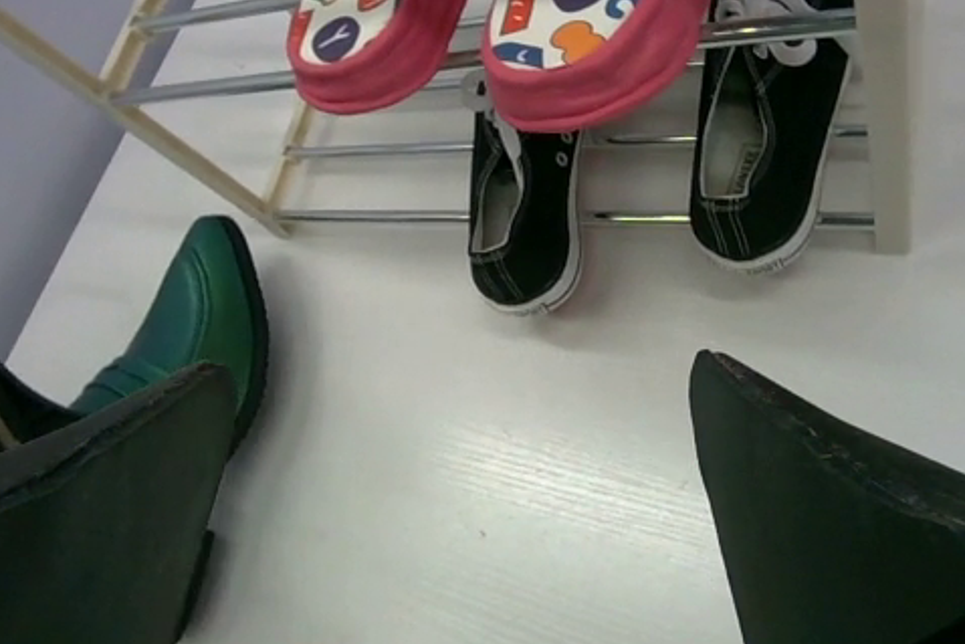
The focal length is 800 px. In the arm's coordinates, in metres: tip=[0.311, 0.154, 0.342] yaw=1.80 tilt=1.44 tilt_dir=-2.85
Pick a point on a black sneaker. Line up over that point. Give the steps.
Black sneaker: at (521, 247)
Going straight down, the gripper lands at: (757, 614)
Error right in the image ≈ -0.076 m
Error up in the image ≈ 0.179 m
Image right, in the arm's axes = (cos(yaw), sin(yaw)) = (cos(1.80), sin(1.80)) = (-0.227, 0.974)
Image up, in the arm's axes = (-sin(yaw), cos(yaw)) = (-0.974, -0.227)
Move = error right × image right + error up × image up = -0.076 × (-0.227, 0.974) + 0.179 × (-0.974, -0.227) = (-0.157, -0.115) m
New position = tip + move = (0.311, 0.154) + (-0.157, -0.115) = (0.154, 0.039) m
Distance to move = √((-0.157)² + (-0.115)²) = 0.195 m
Lined up already (within 0.02 m)? 0.195 ≥ 0.02, so no
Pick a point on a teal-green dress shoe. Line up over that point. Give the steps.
Teal-green dress shoe: at (208, 305)
Going straight down, the gripper lands at: (757, 614)
Error right in the image ≈ -0.310 m
Error up in the image ≈ 0.206 m
Image right, in the arm's axes = (cos(yaw), sin(yaw)) = (cos(1.80), sin(1.80)) = (-0.227, 0.974)
Image up, in the arm's axes = (-sin(yaw), cos(yaw)) = (-0.974, -0.227)
Move = error right × image right + error up × image up = -0.310 × (-0.227, 0.974) + 0.206 × (-0.974, -0.227) = (-0.130, -0.349) m
New position = tip + move = (0.311, 0.154) + (-0.130, -0.349) = (0.181, -0.195) m
Distance to move = √((-0.130)² + (-0.349)²) = 0.372 m
Lined up already (within 0.02 m)? 0.372 ≥ 0.02, so no
